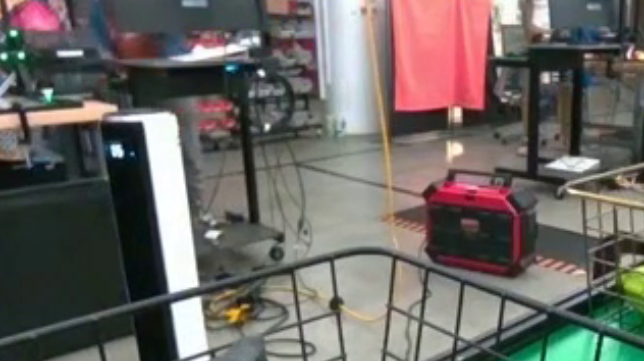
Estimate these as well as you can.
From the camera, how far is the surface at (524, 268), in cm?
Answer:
304.1
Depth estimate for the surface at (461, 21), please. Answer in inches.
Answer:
201.8
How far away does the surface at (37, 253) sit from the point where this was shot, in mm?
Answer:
2450
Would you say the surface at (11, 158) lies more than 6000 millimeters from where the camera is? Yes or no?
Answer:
No.
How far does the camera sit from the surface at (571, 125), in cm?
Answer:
469.2
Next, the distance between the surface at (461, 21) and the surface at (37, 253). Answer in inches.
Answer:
144.6
